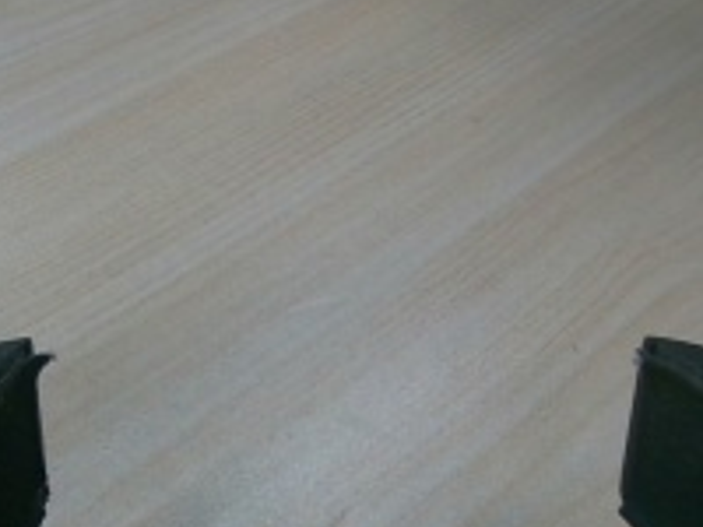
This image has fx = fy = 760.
- What distance separates the spot at pixel column 300, row 317 from the spot at pixel column 72, row 216?
A) 0.054 meters B) 0.030 meters C) 0.016 meters
- A)
- How far is the spot at pixel column 93, row 402 away from the spot at pixel column 630, row 145?
A) 0.128 meters B) 0.220 meters
- A)
- The spot at pixel column 437, row 100: how much farther than the spot at pixel column 300, row 317?
A) 0.044 meters B) 0.021 meters
- A)
- Camera-to-spot at pixel column 630, row 145 range?
A) 0.178 meters B) 0.102 meters
- A)
- dist the spot at pixel column 437, row 100 to the spot at pixel column 666, row 493?
A) 0.214 meters B) 0.116 meters
- B)
